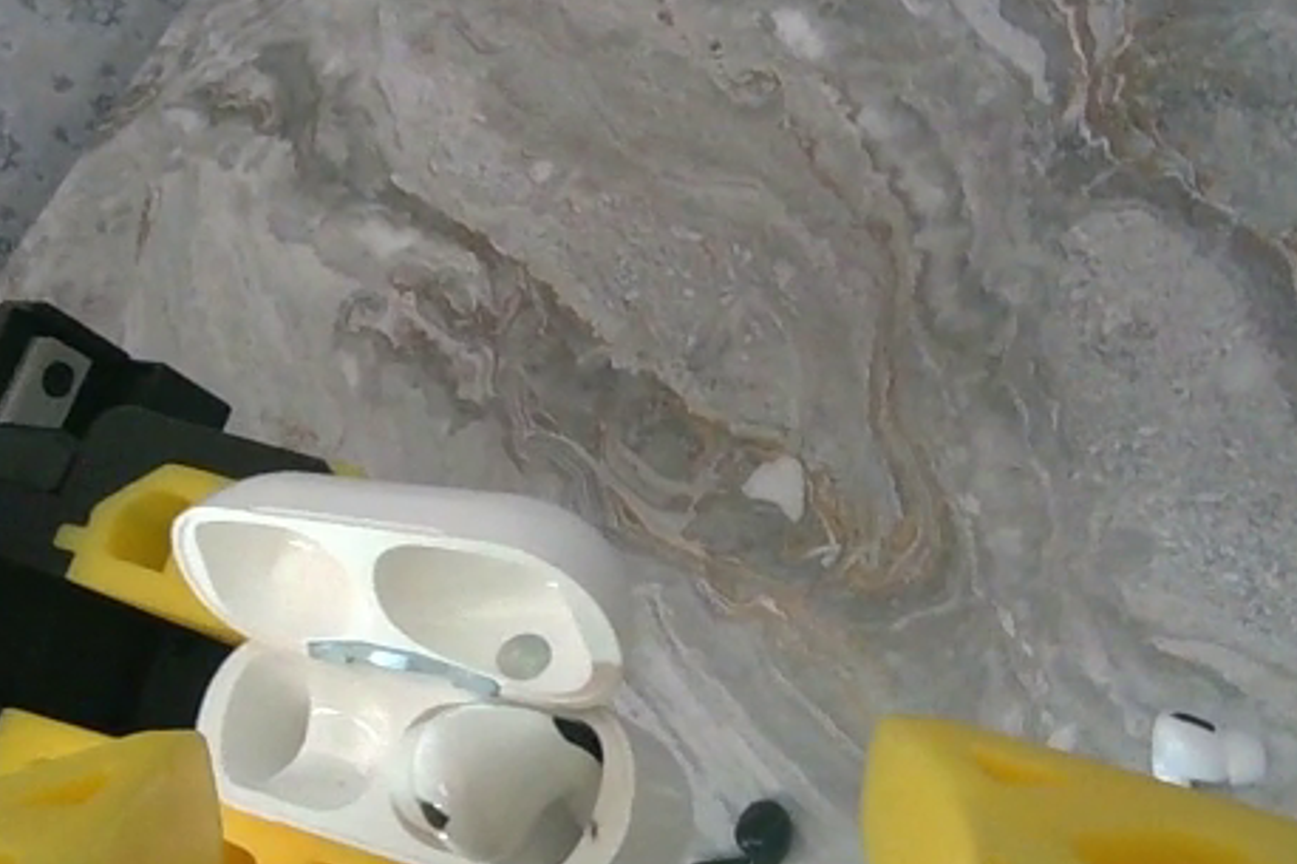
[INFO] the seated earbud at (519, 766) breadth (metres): 0.016
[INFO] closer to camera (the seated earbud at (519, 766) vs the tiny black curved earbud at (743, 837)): seated earbud
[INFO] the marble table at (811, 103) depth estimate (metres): 0.399
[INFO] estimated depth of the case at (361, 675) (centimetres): 12.8
